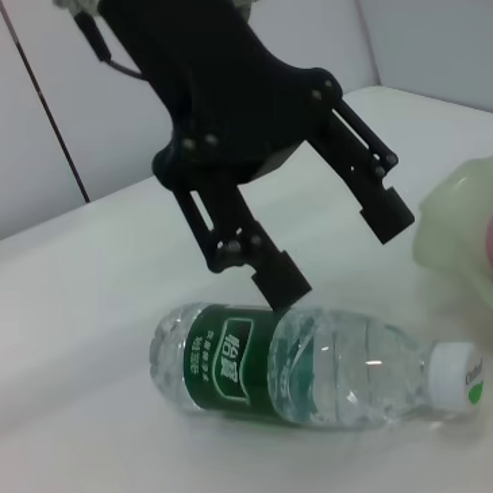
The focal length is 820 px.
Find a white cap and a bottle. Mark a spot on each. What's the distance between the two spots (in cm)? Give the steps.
White cap: at (457, 372), depth ≈ 37.0 cm
Bottle: at (312, 368), depth ≈ 40.0 cm
Gap in the image plane ≈ 6.4 cm
Depth gap = 40.0 - 37.0 = 3.0 cm
Distance = sqrt(gap in the image plane^2 + depth gap^2) = sqrt(6.4^2 + 3.0^2) = 7.1 cm
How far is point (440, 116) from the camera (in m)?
0.780
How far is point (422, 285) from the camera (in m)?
0.522
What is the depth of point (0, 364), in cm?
58.5
